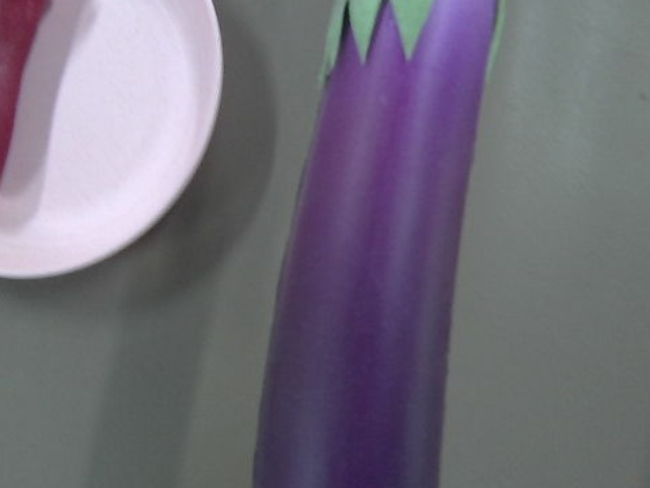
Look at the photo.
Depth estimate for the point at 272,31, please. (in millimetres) 330 millimetres.
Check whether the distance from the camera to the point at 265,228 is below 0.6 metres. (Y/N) Y.
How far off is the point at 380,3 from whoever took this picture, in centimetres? 11.7 centimetres.
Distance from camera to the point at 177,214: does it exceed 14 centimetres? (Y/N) Y.
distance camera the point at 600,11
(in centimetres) 31.1 centimetres.
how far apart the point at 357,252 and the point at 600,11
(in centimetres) 26.1 centimetres.
